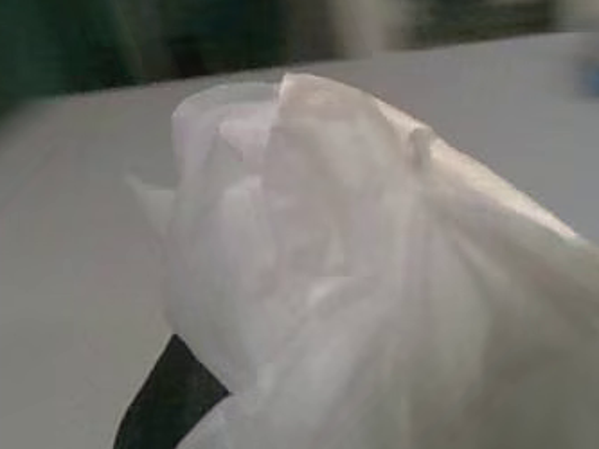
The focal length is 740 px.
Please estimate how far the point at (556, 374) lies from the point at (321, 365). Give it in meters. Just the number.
0.022
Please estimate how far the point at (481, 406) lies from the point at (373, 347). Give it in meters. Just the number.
0.012
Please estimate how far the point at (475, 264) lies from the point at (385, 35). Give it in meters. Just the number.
0.969
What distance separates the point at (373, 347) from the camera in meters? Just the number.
0.066
